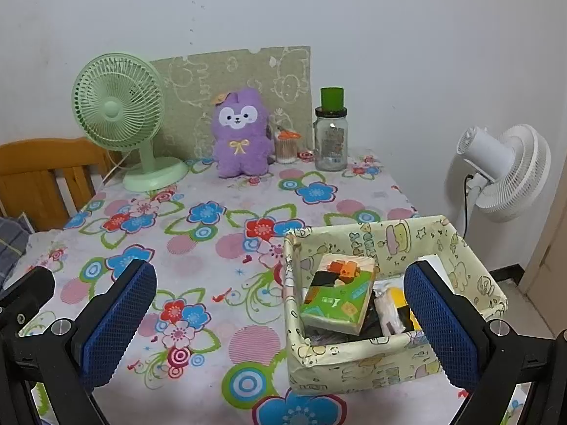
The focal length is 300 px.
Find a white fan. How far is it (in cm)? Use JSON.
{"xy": [510, 163], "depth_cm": 61.7}
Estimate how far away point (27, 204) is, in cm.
82.7
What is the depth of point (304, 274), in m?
0.341
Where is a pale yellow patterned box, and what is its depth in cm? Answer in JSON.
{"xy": [342, 368], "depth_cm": 19.1}
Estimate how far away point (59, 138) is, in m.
0.754
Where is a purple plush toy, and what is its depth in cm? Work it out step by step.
Pixel: (242, 148)
Opposite edges: (213, 134), (265, 130)
Size in the image = sqrt((265 - 213)^2 + (134 - 130)^2) = 52 px
Real size: about 12.2 cm
Distance from the camera = focal length * real size / size in the image = 300 * 12.2 / 52 = 70.4 cm
